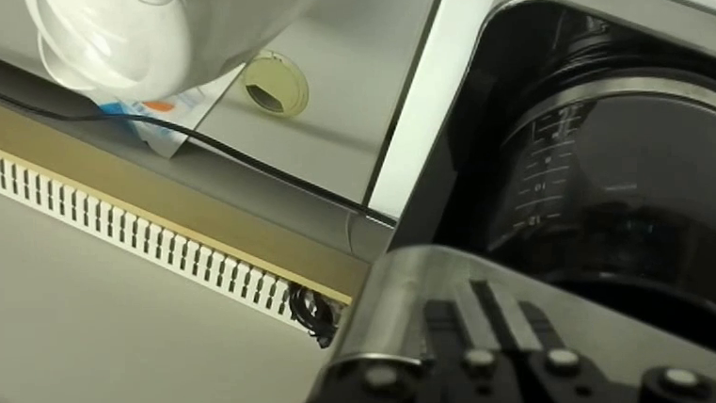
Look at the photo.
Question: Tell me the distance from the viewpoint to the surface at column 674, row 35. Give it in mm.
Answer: About 324 millimeters.

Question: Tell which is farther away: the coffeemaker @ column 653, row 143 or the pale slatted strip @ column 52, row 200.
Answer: The pale slatted strip.

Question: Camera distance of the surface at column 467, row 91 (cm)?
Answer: About 36.0 centimeters.

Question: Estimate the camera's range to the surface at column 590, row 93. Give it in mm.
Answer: About 318 millimeters.

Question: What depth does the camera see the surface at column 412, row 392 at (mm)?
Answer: About 121 millimeters.

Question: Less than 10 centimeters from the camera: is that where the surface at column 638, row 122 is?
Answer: Nope.

